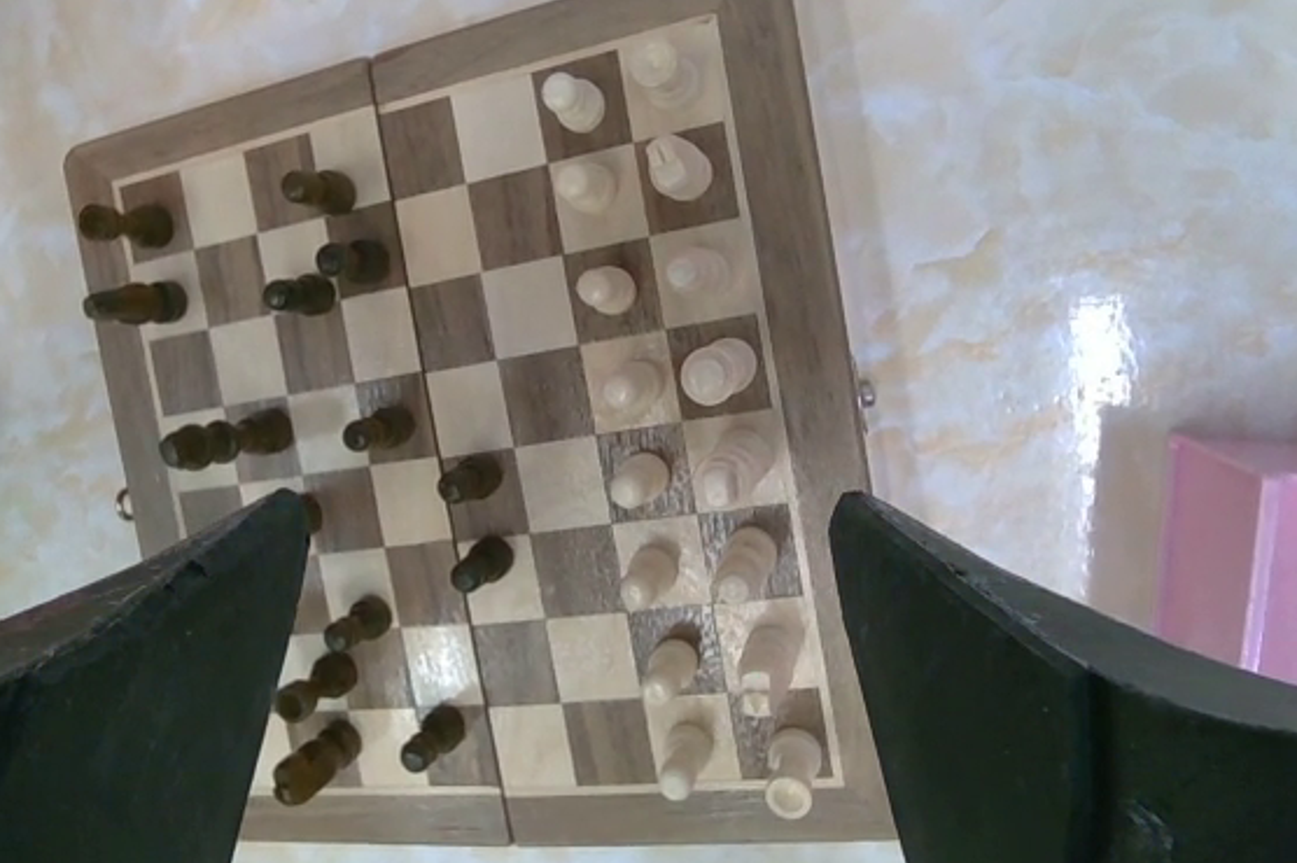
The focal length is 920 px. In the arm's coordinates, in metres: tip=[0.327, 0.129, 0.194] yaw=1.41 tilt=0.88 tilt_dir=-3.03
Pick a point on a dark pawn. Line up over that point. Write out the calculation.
Dark pawn: at (444, 728)
Spot straight below the gripper: (721, 433)
Offset right in the image ≈ -0.099 m
Offset up in the image ≈ -0.110 m
Image right, in the arm's axes = (cos(yaw), sin(yaw)) = (cos(1.41), sin(1.41)) = (0.160, 0.987)
Image up, in the arm's axes = (-sin(yaw), cos(yaw)) = (-0.987, 0.160)
Move = offset right * image right + offset up * image up = -0.099 * (0.160, 0.987) + (-0.110) * (-0.987, 0.160) = (0.093, -0.115) m
Target = tip + move = (0.327, 0.129) + (0.093, -0.115) = (0.420, 0.014) m
Distance to move = sqrt(0.093^2 + (-0.115)^2) = 0.148 m
Lined up to begin with (within 0.02 m)? 0.148 >= 0.02, so no
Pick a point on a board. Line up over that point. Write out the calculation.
Board: at (477, 334)
Spot straight below the gripper: (721, 433)
Offset right in the image ≈ -0.086 m
Offset up in the image ≈ 0.031 m
Image right, in the arm's axes = (cos(yaw), sin(yaw)) = (cos(1.41), sin(1.41)) = (0.160, 0.987)
Image up, in the arm's axes = (-sin(yaw), cos(yaw)) = (-0.987, 0.160)
Move = offset right * image right + offset up * image up = -0.086 * (0.160, 0.987) + 0.031 * (-0.987, 0.160) = (-0.044, -0.080) m
Target = tip + move = (0.327, 0.129) + (-0.044, -0.080) = (0.283, 0.049) m
Distance to move = sqrt((-0.044)^2 + (-0.080)^2) = 0.091 m
Lined up to begin with (within 0.02 m)? 0.091 >= 0.02, so no
